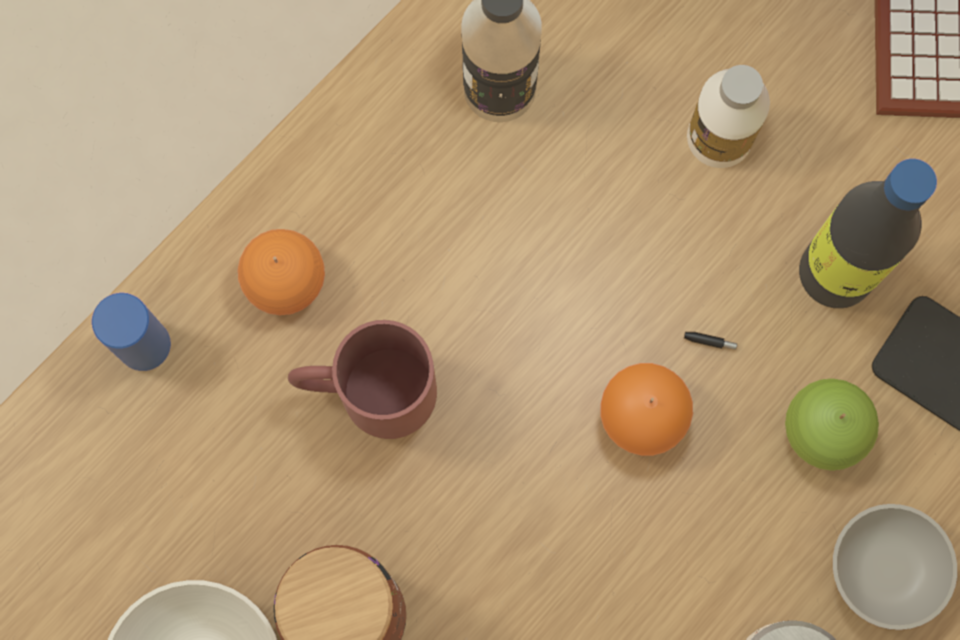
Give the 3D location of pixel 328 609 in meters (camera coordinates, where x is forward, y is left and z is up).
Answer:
(1.058, 0.100, -0.190)

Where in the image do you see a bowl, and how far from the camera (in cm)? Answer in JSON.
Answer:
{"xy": [895, 566], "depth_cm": 121.0}

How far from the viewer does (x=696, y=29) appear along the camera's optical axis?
1.312 meters

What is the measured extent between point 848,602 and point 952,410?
174 mm

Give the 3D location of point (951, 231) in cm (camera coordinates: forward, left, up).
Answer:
(127.3, -37.3, 7.0)

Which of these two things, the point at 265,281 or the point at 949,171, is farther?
the point at 949,171

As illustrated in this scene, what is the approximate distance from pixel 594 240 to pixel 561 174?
6.0cm

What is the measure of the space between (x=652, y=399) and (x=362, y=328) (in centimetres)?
21.6

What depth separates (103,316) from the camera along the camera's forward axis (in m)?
1.169

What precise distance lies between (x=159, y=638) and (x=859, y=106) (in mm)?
687

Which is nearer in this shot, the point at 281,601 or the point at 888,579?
the point at 281,601

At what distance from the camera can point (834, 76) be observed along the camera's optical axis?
1.302 meters

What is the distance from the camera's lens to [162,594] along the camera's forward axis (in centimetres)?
117.0

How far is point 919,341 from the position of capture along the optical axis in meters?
1.244

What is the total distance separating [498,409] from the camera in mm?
1241

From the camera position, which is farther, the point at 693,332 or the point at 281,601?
the point at 693,332

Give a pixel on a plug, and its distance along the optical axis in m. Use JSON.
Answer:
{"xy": [709, 340], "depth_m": 1.244}

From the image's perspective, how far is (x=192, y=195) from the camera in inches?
79.63

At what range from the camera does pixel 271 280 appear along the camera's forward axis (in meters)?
1.204
